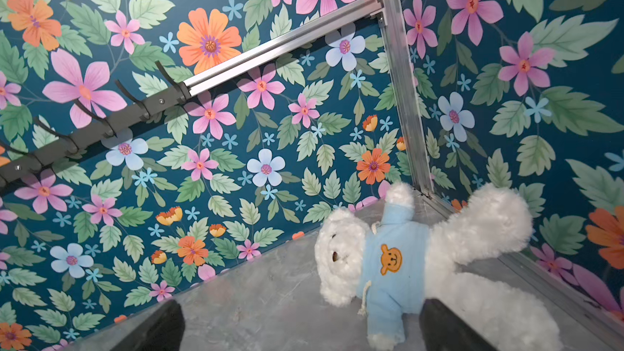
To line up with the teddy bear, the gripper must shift right.
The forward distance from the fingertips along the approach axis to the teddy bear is 8 inches.
